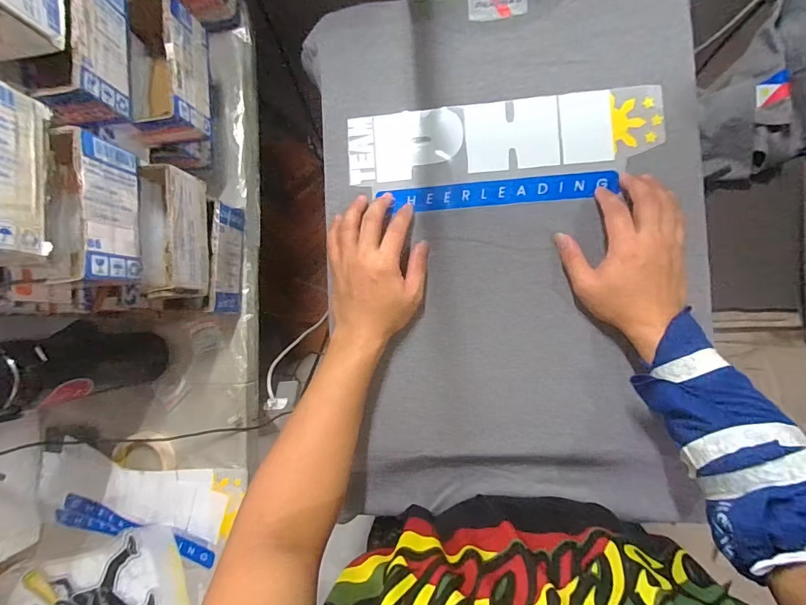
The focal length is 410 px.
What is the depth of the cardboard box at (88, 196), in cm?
43.7
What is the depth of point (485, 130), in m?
0.447
